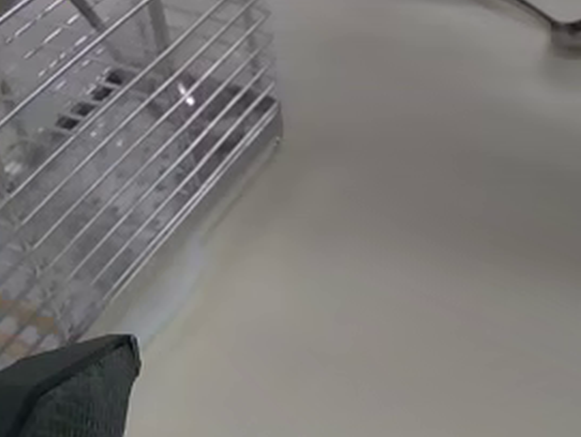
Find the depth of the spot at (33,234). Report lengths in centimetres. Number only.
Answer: 27.6
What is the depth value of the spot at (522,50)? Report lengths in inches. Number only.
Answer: 15.6
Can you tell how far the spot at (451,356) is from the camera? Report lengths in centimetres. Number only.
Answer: 27.6
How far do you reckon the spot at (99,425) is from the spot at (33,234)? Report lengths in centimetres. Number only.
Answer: 19.8
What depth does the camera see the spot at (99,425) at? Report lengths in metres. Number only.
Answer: 0.088
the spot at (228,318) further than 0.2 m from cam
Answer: yes
